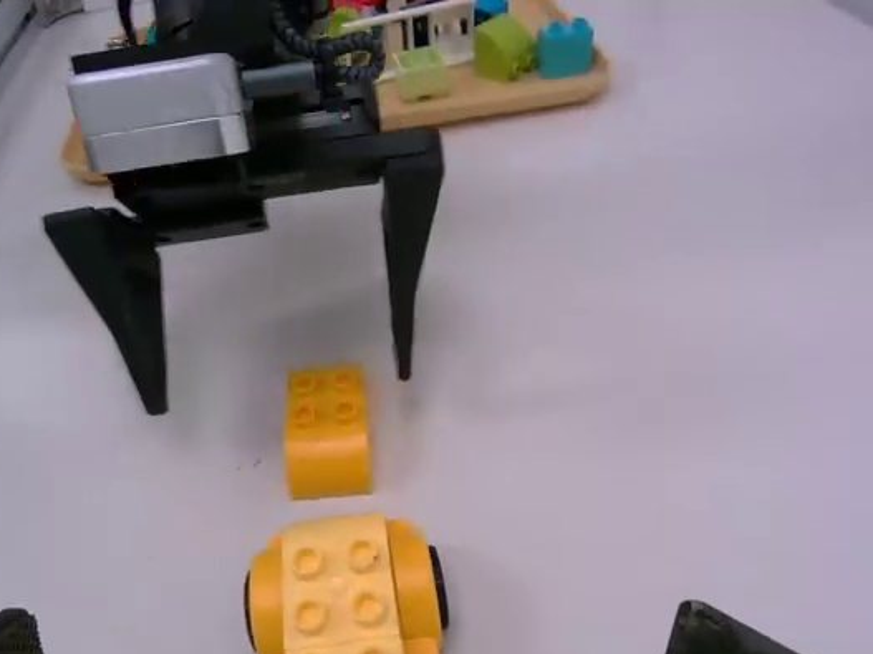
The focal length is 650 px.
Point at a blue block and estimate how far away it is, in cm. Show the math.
Location: (565, 42)
Endpoints: (537, 48), (592, 48)
Size in the image = 592 − 537 = 55 px
Physical size ≈ 3.6 cm
Distance from the camera = focal length × physical size ÷ size in the image = 650 × 3.6 ÷ 55 = 42.5 cm
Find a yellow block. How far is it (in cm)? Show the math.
Location: (325, 431)
Endpoints: (321, 370), (331, 495)
Size in the image = √((331 − 321)² + (495 − 370)²) = 125 px
Physical size ≈ 5.1 cm
Distance from the camera = focal length × physical size ÷ size in the image = 650 × 5.1 ÷ 125 = 26.5 cm
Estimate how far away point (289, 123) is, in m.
0.218
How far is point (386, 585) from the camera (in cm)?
17.9
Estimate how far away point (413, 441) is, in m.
0.261
